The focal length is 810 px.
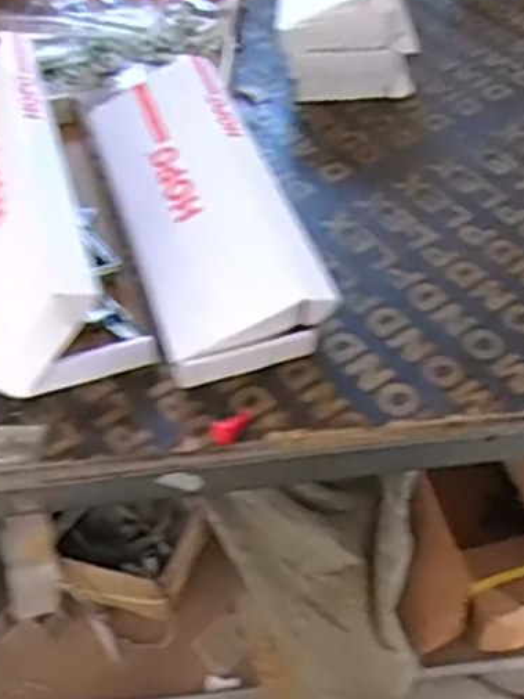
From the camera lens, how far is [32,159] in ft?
2.546

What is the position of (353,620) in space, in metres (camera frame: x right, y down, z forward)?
(0.134, 0.400, 1.201)

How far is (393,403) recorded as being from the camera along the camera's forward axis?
2.353ft

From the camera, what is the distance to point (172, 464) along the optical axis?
70.2cm

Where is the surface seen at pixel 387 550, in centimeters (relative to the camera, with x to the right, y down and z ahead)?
(19.3, 30.8, 125.0)

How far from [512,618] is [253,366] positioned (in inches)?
27.50

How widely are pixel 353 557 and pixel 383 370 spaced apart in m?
0.586

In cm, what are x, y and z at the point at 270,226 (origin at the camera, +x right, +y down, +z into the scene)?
(0.8, -11.9, 78.0)

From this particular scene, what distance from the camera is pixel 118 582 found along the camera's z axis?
4.099 feet

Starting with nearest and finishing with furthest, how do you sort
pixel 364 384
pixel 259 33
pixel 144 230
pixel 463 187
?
pixel 364 384, pixel 144 230, pixel 463 187, pixel 259 33

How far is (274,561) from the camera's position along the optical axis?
4.155ft

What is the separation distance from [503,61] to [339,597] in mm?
799

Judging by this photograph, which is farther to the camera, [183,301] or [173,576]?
[173,576]

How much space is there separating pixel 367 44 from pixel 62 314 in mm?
530

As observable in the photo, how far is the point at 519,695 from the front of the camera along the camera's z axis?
1.361 metres

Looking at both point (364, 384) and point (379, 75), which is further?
point (379, 75)

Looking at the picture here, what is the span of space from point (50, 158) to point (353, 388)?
36.2 centimetres

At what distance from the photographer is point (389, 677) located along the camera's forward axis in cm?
119.7

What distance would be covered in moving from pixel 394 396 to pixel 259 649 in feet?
2.202

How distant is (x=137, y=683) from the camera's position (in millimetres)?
1269

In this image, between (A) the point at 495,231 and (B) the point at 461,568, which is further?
(B) the point at 461,568

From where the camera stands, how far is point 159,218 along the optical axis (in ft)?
2.679

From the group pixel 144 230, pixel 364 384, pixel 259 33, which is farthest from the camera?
pixel 259 33
